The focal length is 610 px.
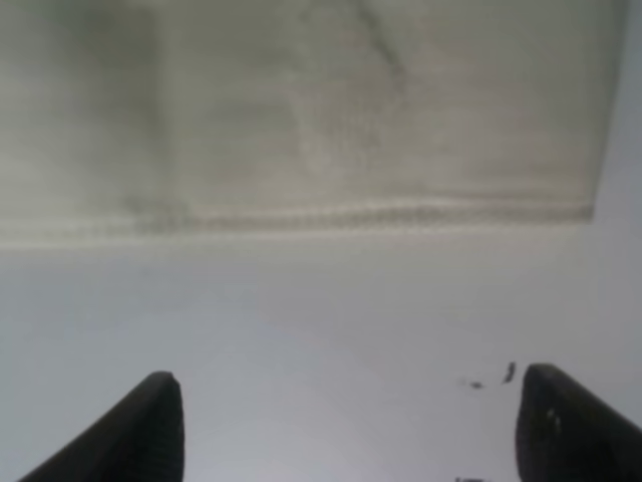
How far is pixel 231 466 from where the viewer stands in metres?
0.174

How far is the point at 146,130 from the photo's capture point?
0.481 ft

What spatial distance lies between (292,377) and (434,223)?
0.184ft

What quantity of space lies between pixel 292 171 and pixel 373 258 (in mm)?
31

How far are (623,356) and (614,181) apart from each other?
5.0 centimetres

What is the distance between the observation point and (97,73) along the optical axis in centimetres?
14.3

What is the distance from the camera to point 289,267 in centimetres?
15.7

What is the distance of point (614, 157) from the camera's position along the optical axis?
158 mm

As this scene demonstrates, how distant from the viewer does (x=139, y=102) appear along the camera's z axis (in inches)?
5.71

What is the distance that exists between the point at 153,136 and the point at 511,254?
0.317 ft

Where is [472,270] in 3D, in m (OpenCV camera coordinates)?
(0.041, 0.009, 0.164)

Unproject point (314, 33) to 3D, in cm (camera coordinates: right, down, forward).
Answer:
(-0.1, -4.9, 14.7)

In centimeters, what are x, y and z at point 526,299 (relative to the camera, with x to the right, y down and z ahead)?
(5.6, 1.7, 16.6)

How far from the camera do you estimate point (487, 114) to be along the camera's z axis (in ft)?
0.506

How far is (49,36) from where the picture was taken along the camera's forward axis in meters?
0.140

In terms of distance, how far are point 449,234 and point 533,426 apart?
0.217ft

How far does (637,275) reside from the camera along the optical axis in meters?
0.166

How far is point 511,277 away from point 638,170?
0.042 m
